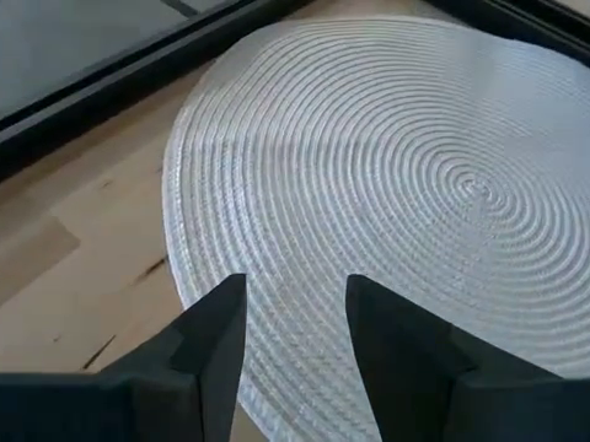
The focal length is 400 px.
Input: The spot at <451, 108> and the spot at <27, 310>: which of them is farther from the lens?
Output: the spot at <451, 108>
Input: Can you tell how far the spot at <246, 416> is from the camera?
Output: 15.5 cm
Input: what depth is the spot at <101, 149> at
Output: 21.1 cm
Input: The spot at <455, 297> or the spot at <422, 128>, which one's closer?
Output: the spot at <455, 297>
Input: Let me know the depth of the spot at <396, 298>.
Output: 9.1 cm
